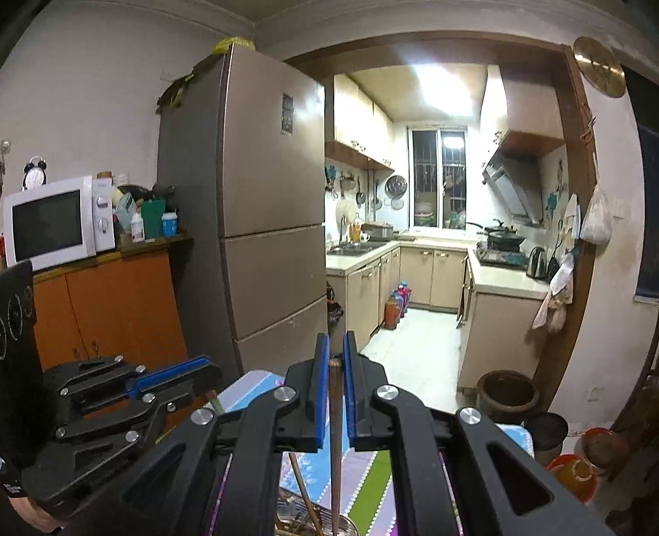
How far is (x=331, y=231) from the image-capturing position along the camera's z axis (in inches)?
100.76

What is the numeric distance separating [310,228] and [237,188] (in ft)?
1.386

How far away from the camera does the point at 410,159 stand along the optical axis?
3102 mm

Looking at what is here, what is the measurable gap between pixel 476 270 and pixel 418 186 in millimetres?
1935

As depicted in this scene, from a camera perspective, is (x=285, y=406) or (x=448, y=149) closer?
(x=285, y=406)

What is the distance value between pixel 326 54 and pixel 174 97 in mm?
839

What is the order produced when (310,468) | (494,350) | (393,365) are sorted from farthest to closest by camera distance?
(393,365)
(494,350)
(310,468)

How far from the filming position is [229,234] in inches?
30.81

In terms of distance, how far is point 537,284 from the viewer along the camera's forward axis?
1251 millimetres

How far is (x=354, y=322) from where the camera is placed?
190.0 centimetres

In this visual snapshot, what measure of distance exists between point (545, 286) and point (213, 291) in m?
1.717

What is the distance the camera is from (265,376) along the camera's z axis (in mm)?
701

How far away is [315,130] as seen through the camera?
107.0cm

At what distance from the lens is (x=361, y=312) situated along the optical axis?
6.564 ft

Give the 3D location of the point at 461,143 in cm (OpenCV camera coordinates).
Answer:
(165.0, -159.1, 280.6)

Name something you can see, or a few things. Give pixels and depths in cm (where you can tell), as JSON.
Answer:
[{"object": "orange cabinet", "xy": [118, 307], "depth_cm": 66.3}, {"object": "white microwave", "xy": [53, 221]}, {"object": "brown pot", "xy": [508, 390], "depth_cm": 117.7}, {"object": "tall brown fridge", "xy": [265, 199], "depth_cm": 89.1}, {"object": "metal holder", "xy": [347, 535]}]

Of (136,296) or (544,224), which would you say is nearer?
(136,296)

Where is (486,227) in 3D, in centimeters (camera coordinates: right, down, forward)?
(136.3, -36.4, 202.2)
